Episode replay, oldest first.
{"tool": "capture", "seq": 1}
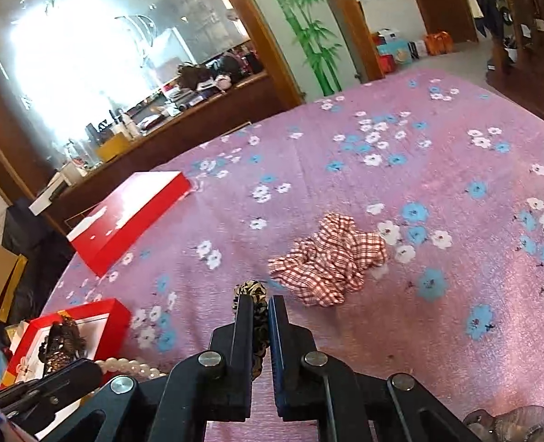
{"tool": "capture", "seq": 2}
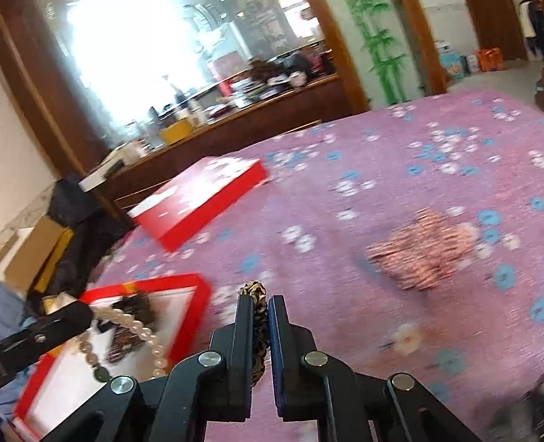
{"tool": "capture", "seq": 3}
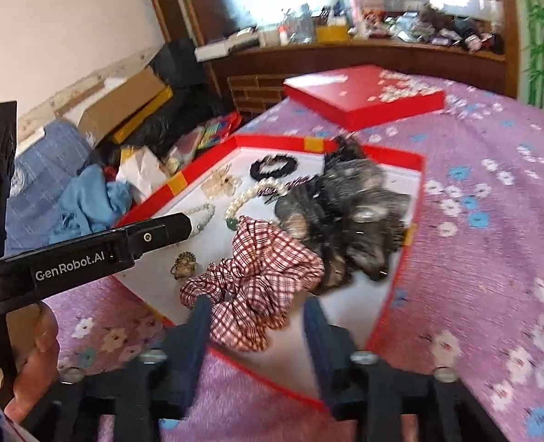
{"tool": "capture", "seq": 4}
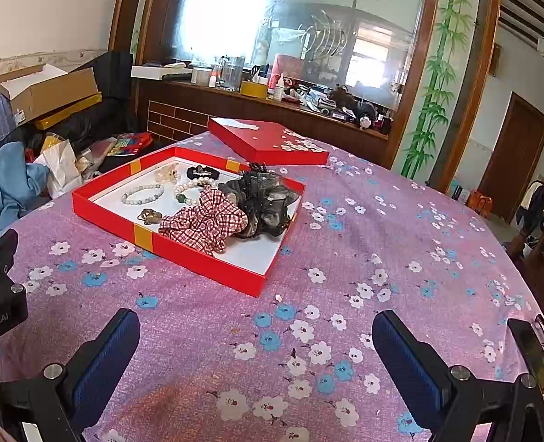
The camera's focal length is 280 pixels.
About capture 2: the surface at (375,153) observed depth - 43.3 centimeters.
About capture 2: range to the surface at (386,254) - 22.6 centimeters.
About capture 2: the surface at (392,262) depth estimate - 21.9 centimeters.
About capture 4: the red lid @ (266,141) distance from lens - 64.3 centimeters.
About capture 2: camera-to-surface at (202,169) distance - 60.5 centimeters.
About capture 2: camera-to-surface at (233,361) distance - 7.9 centimeters.
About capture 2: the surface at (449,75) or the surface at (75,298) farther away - The surface at (449,75).
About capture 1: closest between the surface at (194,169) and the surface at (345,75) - The surface at (194,169).
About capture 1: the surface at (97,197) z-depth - 90.4 centimeters.
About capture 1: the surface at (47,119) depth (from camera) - 94.3 centimeters.
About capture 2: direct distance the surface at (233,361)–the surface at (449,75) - 402.8 centimeters.
